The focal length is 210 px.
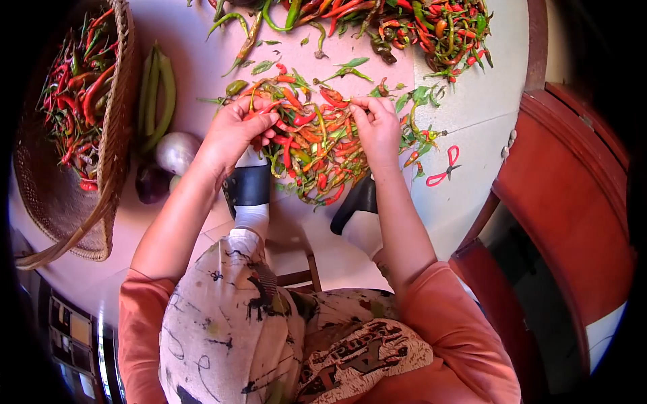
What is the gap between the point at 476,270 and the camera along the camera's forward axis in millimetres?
1479

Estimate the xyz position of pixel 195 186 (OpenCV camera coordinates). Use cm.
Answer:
(-15.1, -1.5, 20.5)

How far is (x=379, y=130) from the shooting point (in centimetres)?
29.0

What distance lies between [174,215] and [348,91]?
0.34 metres

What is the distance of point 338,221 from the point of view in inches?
21.95

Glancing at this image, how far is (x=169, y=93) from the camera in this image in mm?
224

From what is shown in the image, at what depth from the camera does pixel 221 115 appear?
0.729 ft

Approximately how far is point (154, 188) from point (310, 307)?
37.5 cm

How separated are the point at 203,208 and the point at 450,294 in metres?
0.34

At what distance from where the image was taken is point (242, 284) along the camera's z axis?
0.606ft

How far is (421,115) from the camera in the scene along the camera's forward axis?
0.43 metres

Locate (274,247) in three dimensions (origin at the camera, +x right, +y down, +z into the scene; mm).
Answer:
(-184, 170, 704)

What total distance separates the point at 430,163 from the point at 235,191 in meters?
0.53

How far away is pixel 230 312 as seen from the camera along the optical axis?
14.2 centimetres

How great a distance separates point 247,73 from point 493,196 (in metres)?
1.36

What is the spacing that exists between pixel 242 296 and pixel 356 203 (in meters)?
0.38

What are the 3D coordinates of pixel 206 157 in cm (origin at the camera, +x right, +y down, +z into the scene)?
(-14.1, -4.9, 21.2)

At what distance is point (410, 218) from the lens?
301mm
